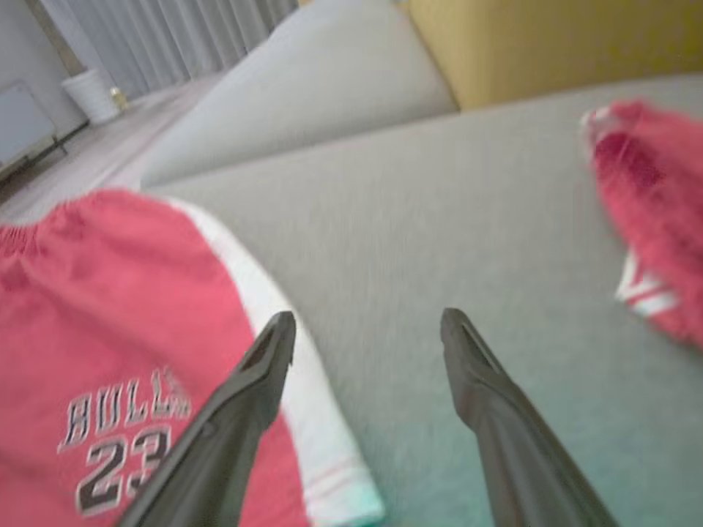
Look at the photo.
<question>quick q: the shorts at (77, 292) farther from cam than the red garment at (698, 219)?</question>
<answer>Yes</answer>
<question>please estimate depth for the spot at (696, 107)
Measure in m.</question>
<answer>0.265 meters</answer>
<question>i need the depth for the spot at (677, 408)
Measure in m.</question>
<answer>0.115 meters</answer>
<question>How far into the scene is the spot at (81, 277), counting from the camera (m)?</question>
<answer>0.225 meters</answer>
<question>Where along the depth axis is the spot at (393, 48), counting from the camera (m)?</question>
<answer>0.744 meters</answer>
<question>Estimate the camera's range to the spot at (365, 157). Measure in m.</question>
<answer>0.319 meters</answer>
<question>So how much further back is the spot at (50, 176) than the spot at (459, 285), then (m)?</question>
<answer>2.042 meters</answer>
